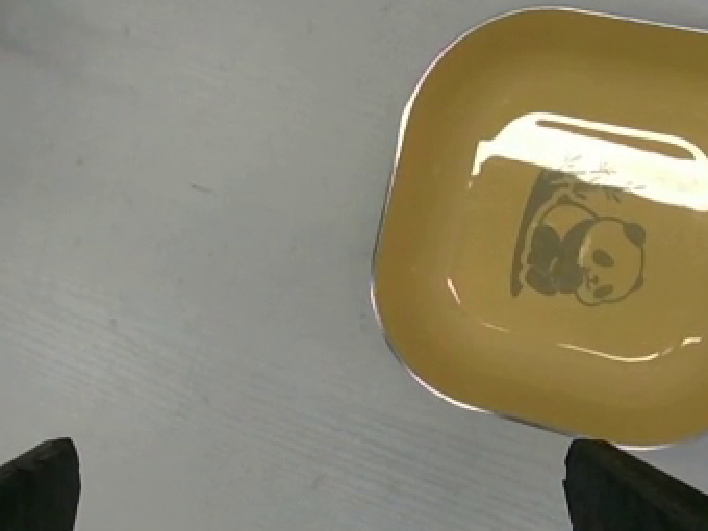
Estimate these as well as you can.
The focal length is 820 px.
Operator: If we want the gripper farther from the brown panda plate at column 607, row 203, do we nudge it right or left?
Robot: left
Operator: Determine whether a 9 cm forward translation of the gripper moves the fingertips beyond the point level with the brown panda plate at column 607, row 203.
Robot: no
